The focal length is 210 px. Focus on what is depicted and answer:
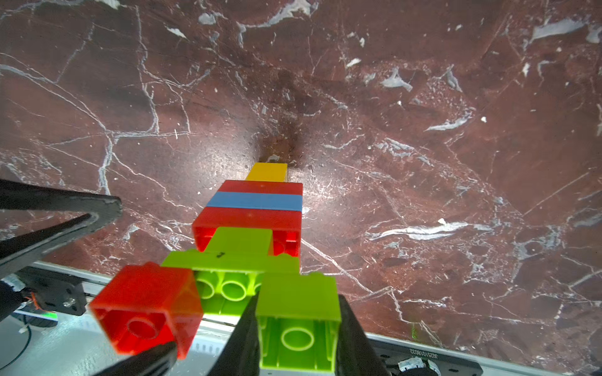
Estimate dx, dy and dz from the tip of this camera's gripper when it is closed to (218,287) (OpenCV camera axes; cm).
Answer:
(-3.8, -0.4, 0.8)

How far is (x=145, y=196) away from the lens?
0.775ft

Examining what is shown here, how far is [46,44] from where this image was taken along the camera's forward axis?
0.18 m

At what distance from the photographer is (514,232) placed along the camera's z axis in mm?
231

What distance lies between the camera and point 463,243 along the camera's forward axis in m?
0.24

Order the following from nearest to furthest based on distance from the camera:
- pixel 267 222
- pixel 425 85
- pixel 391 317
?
pixel 267 222 < pixel 425 85 < pixel 391 317

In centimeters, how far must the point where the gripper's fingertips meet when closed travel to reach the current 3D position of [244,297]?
2.7

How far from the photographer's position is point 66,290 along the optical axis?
0.30m

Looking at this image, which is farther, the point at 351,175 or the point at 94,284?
the point at 94,284

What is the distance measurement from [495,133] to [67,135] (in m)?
0.41

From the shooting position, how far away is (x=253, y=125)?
0.20 meters

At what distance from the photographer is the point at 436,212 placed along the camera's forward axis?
0.740 feet

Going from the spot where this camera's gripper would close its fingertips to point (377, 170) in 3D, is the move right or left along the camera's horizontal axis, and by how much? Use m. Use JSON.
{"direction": "right", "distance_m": 0.080}

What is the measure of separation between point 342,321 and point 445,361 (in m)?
0.42

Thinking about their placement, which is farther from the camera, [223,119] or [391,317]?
[391,317]

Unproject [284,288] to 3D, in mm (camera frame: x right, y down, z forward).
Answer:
(-5, 40, 86)

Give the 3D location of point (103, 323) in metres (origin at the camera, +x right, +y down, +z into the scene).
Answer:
(-0.078, 0.052, 0.085)

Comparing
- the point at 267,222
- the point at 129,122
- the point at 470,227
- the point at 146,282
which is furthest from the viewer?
the point at 470,227

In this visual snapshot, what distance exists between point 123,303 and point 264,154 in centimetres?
14.9

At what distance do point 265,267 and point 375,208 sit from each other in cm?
16.4

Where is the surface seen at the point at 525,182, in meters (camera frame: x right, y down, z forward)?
(0.224, -0.002, 0.206)

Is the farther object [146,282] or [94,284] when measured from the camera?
[94,284]

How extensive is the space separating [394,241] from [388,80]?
0.528 feet

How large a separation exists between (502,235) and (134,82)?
1.303ft

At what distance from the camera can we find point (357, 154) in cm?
20.3

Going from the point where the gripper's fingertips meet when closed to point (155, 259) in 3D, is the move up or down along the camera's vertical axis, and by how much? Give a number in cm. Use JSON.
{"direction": "down", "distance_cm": 4.0}

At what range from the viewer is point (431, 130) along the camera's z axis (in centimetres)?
19.0
